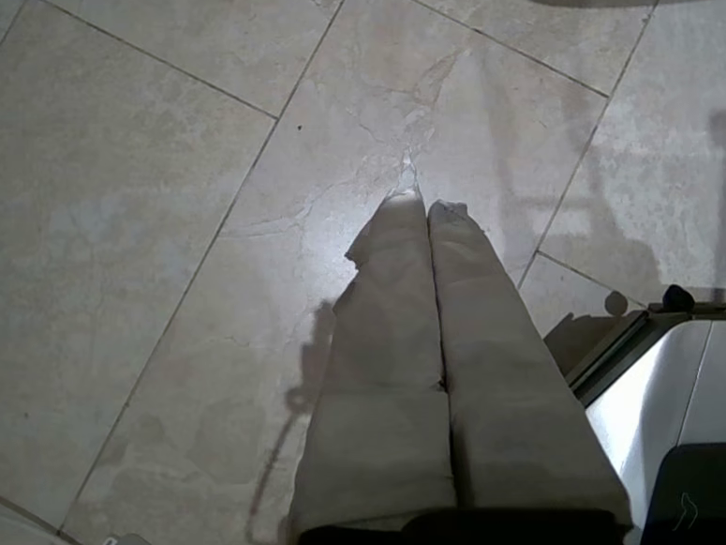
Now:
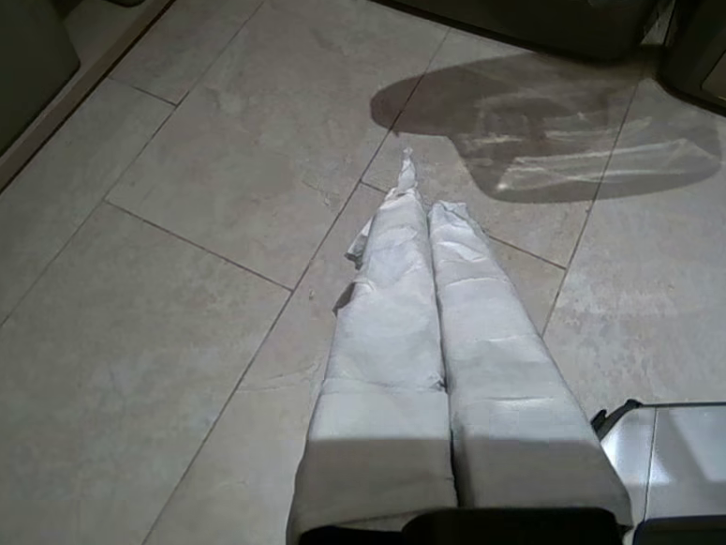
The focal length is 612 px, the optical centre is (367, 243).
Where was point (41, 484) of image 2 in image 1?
[13, 336]
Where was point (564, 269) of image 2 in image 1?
[606, 97]
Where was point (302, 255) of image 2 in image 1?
[287, 73]
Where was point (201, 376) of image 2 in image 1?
[176, 221]
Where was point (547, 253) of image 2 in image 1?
[587, 76]
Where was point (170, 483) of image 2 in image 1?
[151, 337]
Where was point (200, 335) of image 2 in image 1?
[170, 172]
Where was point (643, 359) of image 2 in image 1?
[682, 210]
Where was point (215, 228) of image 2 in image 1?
[179, 35]
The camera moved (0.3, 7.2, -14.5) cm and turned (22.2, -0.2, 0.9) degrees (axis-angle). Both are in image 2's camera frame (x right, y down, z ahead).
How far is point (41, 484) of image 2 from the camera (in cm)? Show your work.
Same point in image 1: (13, 336)
Lens distortion: small
With the camera's turn undone = (13, 336) rotated by (-22.2, 0.2, -0.9) degrees = (-34, 615)
Shift in y = 615 - 484 = 131 px
Pixels from centre = 615 - 243 = 372 px
Depth = (focal length * move down - pixels from centre * move ahead) / shift = (612 * 7.2 - 372 * (-14.5)) / 131 = (4406.4 - (-5394)) / 131 = 9800.4 / 131 = 74.8 cm
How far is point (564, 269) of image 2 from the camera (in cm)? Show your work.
Same point in image 1: (606, 97)
Lens distortion: small
With the camera's turn undone = (606, 97) rotated by (-22.2, 0.2, -0.9) degrees = (604, 334)
Shift in y = 334 - 269 = 65 px
Pixels from centre = 334 - 243 = 91 px
Depth = (focal length * move down - pixels from centre * move ahead) / shift = (612 * 7.2 - 91 * (-14.5)) / 65 = (4406.4 - (-1319.5)) / 65 = 5725.9 / 65 = 88.1 cm
